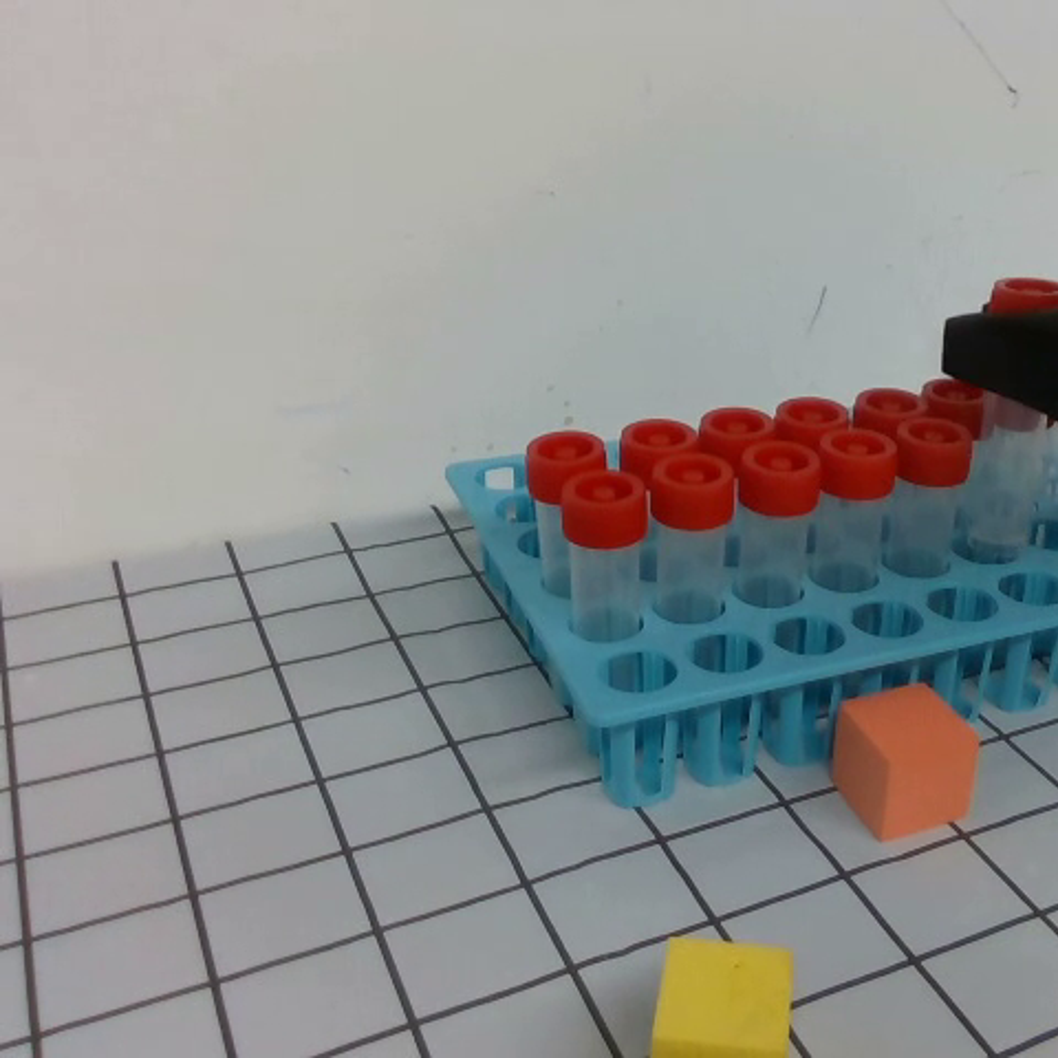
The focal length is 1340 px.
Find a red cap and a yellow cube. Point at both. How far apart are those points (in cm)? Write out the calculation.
Red cap: pixel (565, 452), depth ≈ 47.8 cm
Yellow cube: pixel (728, 992), depth ≈ 34.7 cm
Offset across the image ≈ 15.9 cm
Depth offset = 47.8 − 34.7 = 13.1 cm
Distance = √(offset across the image² + depth offset²) = √(15.9² + 13.1²) = 20.6 cm
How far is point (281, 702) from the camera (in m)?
0.490
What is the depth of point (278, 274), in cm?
55.5
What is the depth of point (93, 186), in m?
0.507
